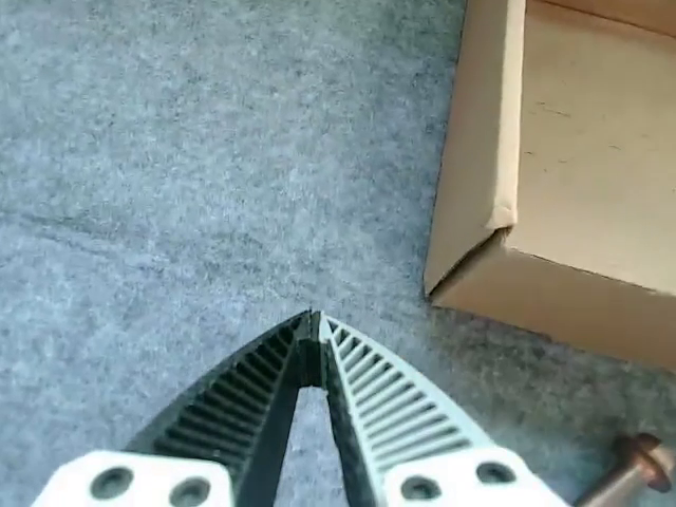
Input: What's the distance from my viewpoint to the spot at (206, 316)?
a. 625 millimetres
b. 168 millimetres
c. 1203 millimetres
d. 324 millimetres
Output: b
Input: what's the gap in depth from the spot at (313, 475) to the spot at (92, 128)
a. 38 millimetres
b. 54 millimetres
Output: a
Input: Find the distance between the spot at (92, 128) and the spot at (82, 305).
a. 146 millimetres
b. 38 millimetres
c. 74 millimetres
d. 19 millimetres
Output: c
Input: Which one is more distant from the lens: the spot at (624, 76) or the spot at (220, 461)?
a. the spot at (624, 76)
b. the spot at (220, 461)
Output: a
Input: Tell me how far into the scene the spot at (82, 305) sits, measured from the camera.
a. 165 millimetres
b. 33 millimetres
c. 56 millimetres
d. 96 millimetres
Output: a
